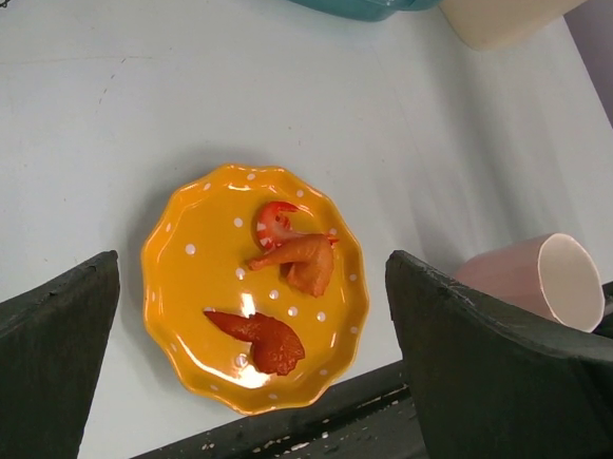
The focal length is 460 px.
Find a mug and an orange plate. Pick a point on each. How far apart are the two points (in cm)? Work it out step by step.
Mug: pixel (537, 274), depth: about 36.4 cm
Orange plate: pixel (202, 242), depth: about 36.3 cm
Offset across the image: about 27.2 cm
Depth offset = 36.4 - 36.3 = 0.1 cm
Distance = sqrt(offset across the image^2 + depth offset^2) = sqrt(27.2^2 + 0.1^2) = 27.2 cm
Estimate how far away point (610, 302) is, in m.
0.58
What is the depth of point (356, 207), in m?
0.45
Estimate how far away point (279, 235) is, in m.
0.38
